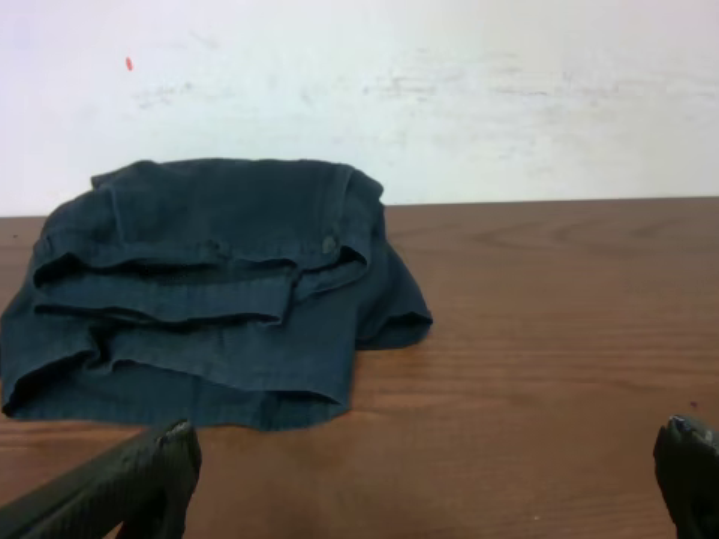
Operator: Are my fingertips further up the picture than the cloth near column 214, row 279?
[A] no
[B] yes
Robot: [A] no
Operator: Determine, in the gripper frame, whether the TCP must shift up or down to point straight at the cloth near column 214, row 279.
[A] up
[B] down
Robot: [B] down
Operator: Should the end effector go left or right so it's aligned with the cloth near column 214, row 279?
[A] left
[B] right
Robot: [A] left
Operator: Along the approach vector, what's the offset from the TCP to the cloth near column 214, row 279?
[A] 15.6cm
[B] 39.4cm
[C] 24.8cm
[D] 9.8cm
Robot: [C] 24.8cm
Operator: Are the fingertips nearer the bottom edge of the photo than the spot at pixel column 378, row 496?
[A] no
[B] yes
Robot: [A] no
